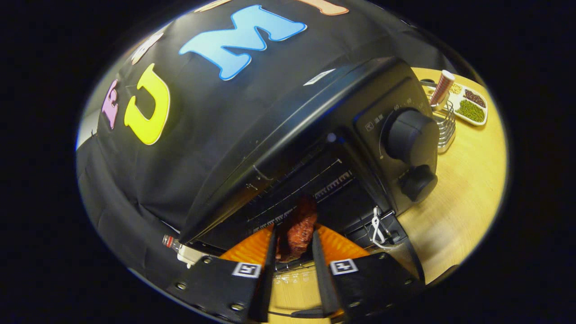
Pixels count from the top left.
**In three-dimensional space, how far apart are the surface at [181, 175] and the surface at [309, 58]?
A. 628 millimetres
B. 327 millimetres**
A

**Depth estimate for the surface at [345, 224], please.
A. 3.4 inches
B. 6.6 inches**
B

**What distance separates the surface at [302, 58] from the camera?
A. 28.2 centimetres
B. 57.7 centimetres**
A

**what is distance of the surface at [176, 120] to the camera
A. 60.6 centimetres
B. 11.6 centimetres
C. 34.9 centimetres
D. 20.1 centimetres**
C

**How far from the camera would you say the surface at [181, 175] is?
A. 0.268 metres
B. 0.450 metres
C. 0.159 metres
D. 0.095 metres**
B

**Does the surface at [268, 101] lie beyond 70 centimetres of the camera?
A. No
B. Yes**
A

